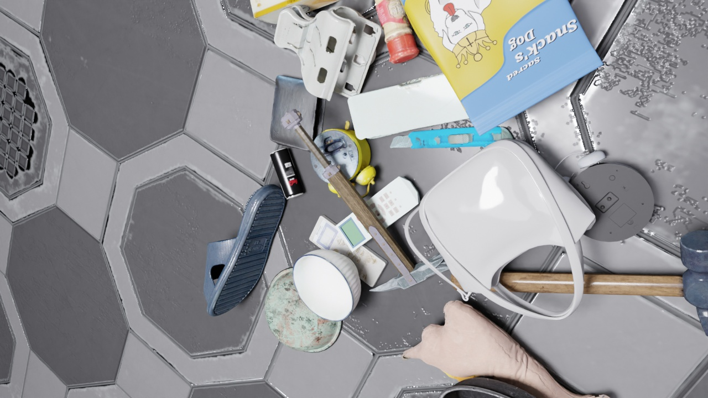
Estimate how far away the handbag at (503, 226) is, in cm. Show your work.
Opposite edges: (461, 164), (572, 313)
Physical size across the line of sight: about 23.5 cm
Size in pixels = sqrt((572 - 461)^2 + (313 - 164)^2) = 186 px
Focal length: about 510 px
Depth = focal length * physical size / size in pixels = 510 * 23.5 / 186 = 64.4 cm
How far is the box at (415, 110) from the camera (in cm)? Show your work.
Opposite edges: (351, 119), (457, 96)
Physical size across the line of sight: about 15.1 cm
Size in pixels = sqrt((457 - 351)^2 + (119 - 96)^2) = 108 px
Depth = focal length * physical size / size in pixels = 510 * 15.1 / 108 = 71.3 cm
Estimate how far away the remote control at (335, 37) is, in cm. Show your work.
Opposite edges: (299, 39), (379, 39)
Physical size across the line of sight: about 12.1 cm
Size in pixels = 379 - 299 = 80 px
Depth = focal length * physical size / size in pixels = 510 * 12.1 / 80 = 77.1 cm
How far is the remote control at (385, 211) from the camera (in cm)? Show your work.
Opposite edges: (343, 237), (414, 186)
Physical size across the line of sight: about 13.4 cm
Size in pixels = sqrt((414 - 343)^2 + (237 - 186)^2) = 87 px
Depth = focal length * physical size / size in pixels = 510 * 13.4 / 87 = 78.6 cm
